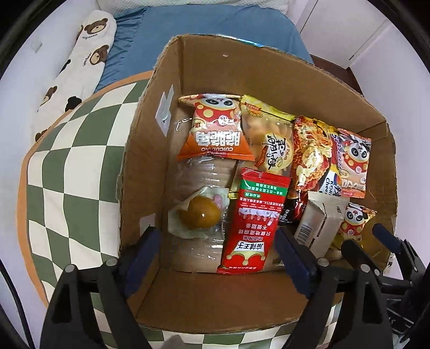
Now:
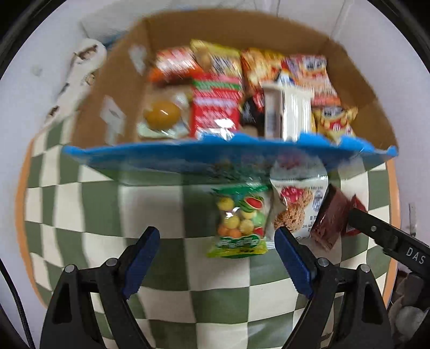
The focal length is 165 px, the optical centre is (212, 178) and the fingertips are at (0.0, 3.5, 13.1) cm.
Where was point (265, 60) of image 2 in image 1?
[319, 147]
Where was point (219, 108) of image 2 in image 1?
[262, 220]
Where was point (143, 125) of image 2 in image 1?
[174, 219]
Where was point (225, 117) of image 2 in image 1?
[266, 230]
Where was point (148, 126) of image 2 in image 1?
[180, 223]
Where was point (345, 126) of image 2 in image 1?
[359, 234]
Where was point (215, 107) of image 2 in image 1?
[258, 218]
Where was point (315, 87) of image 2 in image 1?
[351, 182]
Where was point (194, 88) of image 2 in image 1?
[240, 188]
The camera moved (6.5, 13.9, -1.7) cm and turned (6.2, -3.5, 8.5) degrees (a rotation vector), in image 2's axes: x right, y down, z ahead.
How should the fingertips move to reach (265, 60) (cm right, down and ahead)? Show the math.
Match in image 1: (319, 147)
Lens distortion: too large to triangulate
Estimated depth ≈ 20.1 cm
Right of the camera ≈ 8.4 cm
Down from the camera ≈ -18.8 cm
Offset = (right, down, depth) − fingertips = (8.4, -18.8, 20.1) − (0.0, 3.5, 13.1) = (8.4, -22.3, 7.0) cm
If I closed now, would that point be between the fingertips? no
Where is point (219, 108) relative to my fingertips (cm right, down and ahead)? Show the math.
Match in image 1: (262, 220)
Lens distortion: small
Corrected for the turn = (262, 220) rotated by (-6.2, 3.5, -8.5) degrees = (282, 232)
Disparity in y = 232 − 108 = 124 px
Pixels from centre = 232 − 178 = 54 px
Depth = (focal length × move down − pixels from centre × move ahead) / disparity = (165 × 13.9 − 54 × (-1.7)) / 124 = (2293.5 − (-91.8)) / 124 = 2385.3 / 124 = 19.2 cm
Right of the camera ≈ 0.9 cm
Down from the camera ≈ -8.7 cm
Offset = (right, down, depth) − fingertips = (0.9, -8.7, 19.2) − (0.0, 3.5, 13.1) = (0.9, -12.2, 6.1) cm
If I closed now, would that point be between the fingertips? no
